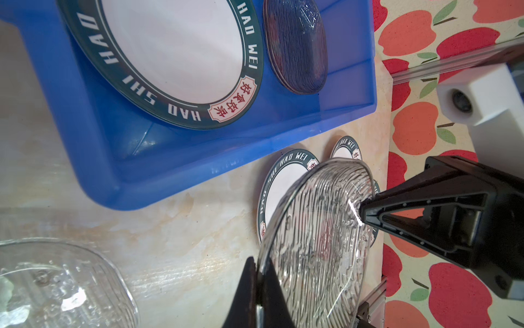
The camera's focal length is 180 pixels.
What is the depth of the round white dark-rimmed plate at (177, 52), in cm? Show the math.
Actual span ≈ 16.6 cm
Edges: (93, 64), (262, 64)
Span in pixels = 262 - 93 = 169 px
Distance from the camera = focal length · actual span / span in pixels = 180 · 16.6 / 169 = 17.7 cm
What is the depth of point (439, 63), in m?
0.64
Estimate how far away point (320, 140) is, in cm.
37.3
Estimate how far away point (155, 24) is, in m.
0.16
